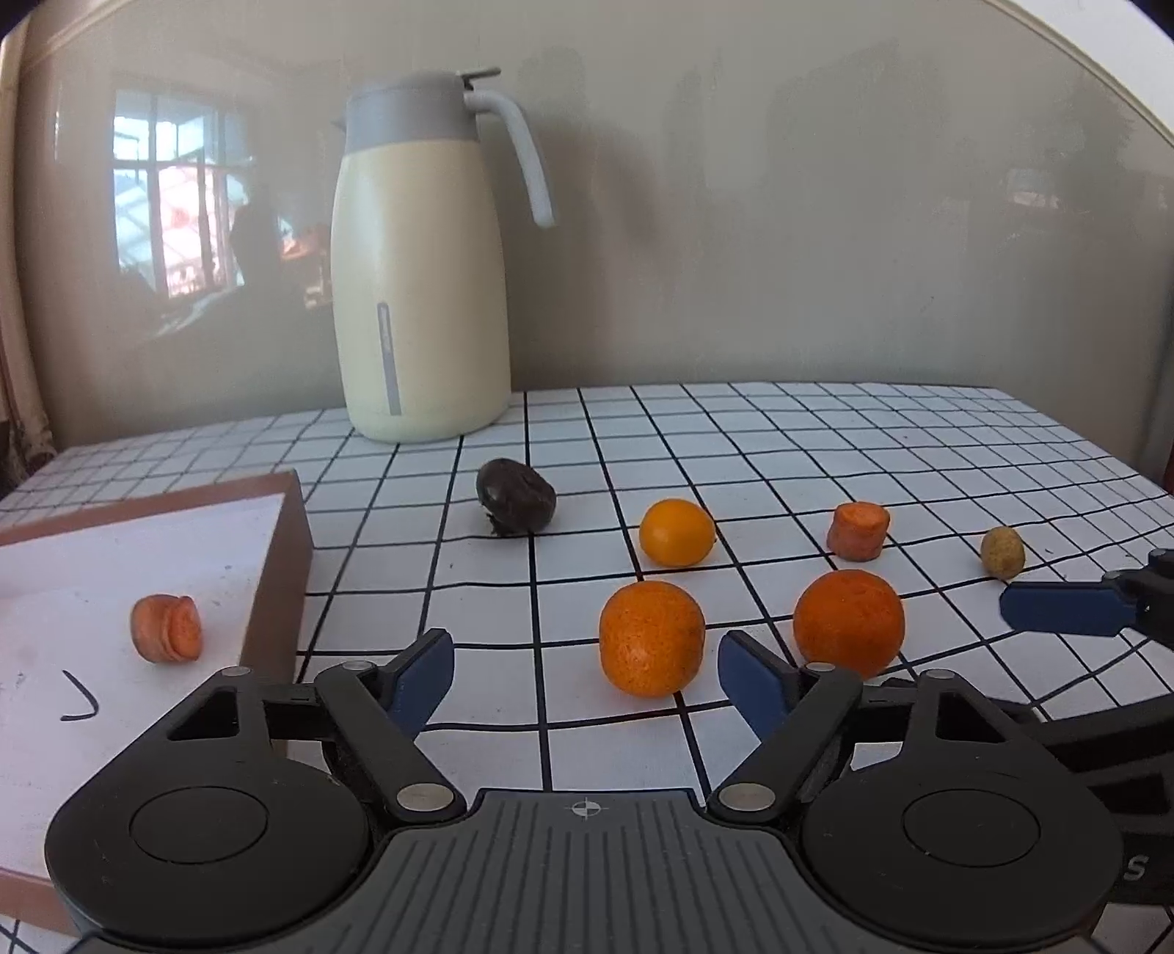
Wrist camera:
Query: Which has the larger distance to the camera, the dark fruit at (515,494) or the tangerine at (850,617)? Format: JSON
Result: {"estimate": "dark fruit"}
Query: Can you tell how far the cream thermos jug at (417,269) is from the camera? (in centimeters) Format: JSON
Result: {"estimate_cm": 32.8}
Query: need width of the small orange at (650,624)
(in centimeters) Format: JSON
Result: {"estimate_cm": 3.4}
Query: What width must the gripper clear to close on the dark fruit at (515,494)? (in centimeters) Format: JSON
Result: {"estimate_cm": 3.9}
